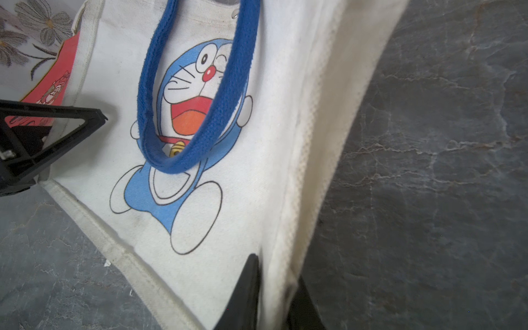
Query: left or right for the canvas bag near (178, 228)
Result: left
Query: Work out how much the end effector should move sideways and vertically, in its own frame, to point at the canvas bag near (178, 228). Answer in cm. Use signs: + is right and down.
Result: -7.4, 2.6
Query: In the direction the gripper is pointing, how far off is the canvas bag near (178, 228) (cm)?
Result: 4.9
